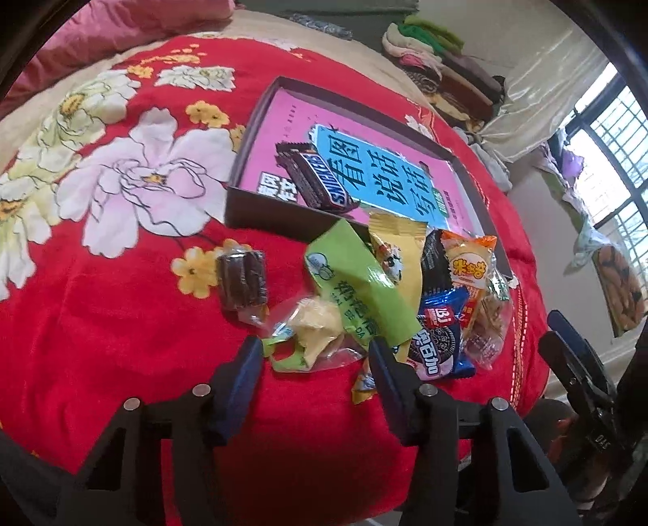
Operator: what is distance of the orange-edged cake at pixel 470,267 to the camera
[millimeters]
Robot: I'd say 152 millimeters.
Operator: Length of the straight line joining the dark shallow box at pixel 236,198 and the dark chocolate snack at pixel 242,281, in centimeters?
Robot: Roughly 4.9 centimeters in a straight line.
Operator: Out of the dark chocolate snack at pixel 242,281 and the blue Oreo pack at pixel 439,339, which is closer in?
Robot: The closer one is the dark chocolate snack.
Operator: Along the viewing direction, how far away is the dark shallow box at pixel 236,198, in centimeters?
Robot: The depth is 13.2 centimeters.
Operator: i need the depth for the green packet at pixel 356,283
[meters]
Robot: Roughly 0.130 meters from the viewpoint.
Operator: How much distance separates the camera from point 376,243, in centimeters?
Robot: I'd say 12.5 centimeters.
